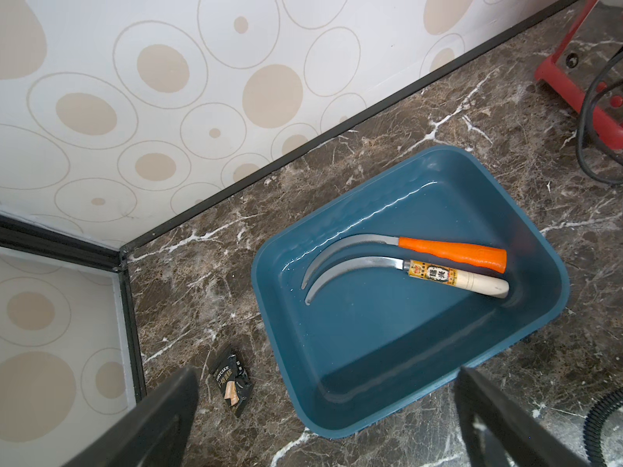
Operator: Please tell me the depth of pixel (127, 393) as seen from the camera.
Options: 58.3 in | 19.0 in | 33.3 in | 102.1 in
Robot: 19.0 in
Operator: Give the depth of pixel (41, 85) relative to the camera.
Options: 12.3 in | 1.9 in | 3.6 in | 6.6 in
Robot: 12.3 in
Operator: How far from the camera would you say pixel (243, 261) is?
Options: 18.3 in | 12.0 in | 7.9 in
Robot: 18.3 in
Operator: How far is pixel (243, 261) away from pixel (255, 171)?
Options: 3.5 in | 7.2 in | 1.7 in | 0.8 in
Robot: 7.2 in
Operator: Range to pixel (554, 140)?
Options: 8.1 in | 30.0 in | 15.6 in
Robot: 15.6 in
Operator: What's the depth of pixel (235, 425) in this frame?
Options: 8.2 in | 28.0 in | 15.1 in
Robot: 15.1 in
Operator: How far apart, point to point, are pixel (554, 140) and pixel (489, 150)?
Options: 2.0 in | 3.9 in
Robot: 3.9 in
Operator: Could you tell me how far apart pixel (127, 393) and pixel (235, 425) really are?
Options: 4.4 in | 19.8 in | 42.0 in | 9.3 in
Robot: 9.3 in
